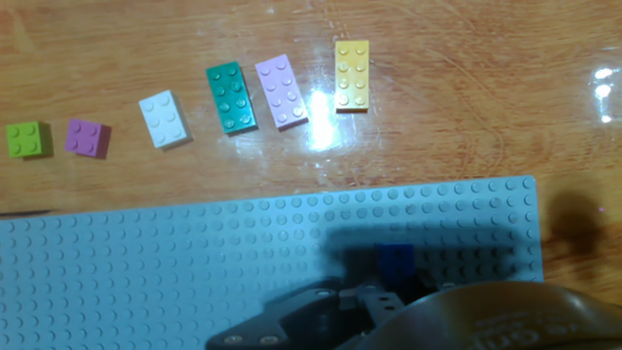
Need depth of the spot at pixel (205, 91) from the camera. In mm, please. 213 millimetres.
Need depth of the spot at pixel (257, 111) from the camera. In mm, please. 212 millimetres.
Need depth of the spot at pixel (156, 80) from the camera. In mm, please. 214 millimetres.
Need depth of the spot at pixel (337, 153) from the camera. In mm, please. 211 millimetres.
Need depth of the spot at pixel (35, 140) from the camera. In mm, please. 207 millimetres.
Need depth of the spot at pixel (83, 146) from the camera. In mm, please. 206 millimetres.
